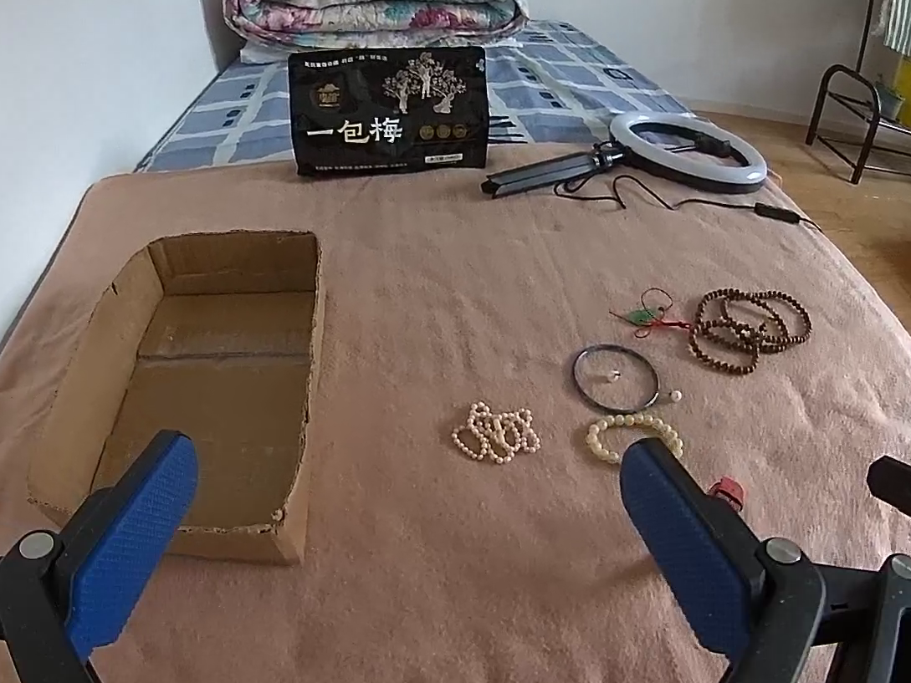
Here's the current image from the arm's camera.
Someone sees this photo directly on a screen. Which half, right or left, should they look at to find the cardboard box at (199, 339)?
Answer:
left
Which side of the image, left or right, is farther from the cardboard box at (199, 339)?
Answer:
right
